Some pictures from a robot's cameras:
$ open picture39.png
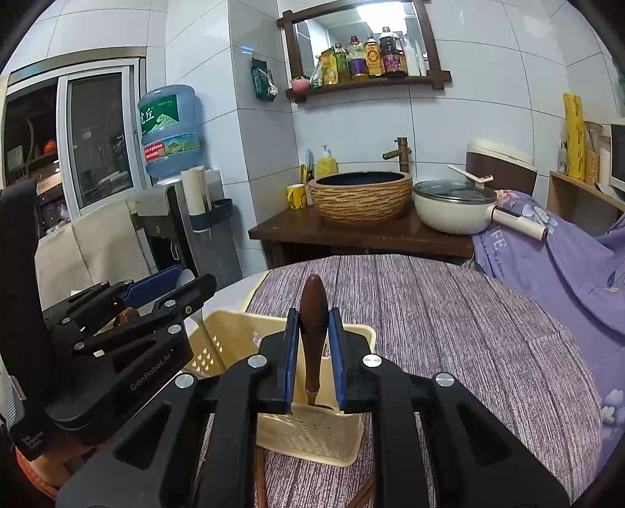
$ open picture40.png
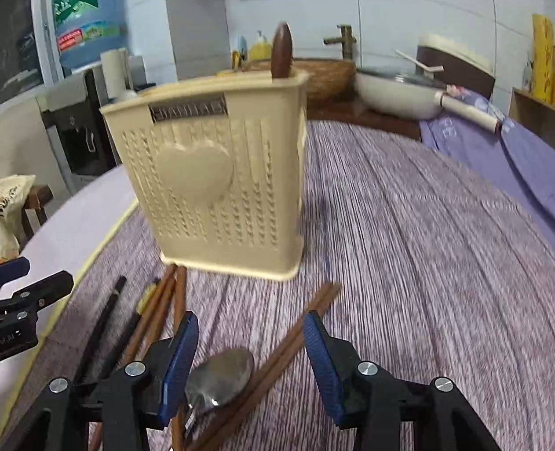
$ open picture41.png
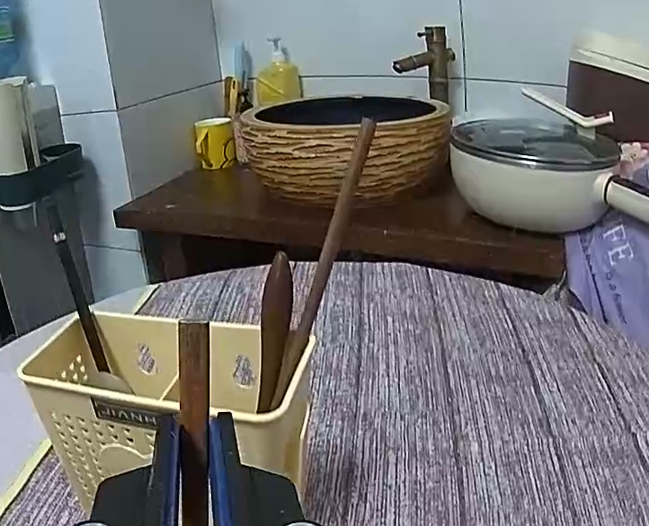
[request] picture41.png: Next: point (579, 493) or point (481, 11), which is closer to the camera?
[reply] Point (579, 493).
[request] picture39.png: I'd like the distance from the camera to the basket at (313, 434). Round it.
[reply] Approx. 13 cm.
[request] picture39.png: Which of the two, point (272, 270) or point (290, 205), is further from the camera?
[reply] Point (290, 205).
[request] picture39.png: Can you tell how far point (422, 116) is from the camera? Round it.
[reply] Approx. 83 cm.
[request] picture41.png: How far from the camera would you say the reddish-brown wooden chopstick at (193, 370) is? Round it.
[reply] Approx. 12 cm.
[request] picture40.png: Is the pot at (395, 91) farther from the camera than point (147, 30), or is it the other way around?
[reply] Point (147, 30).
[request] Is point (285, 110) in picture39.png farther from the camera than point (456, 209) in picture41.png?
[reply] Yes.
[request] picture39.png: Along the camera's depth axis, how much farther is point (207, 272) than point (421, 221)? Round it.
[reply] Approx. 19 cm.
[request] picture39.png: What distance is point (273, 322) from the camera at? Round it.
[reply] Approx. 19 cm.
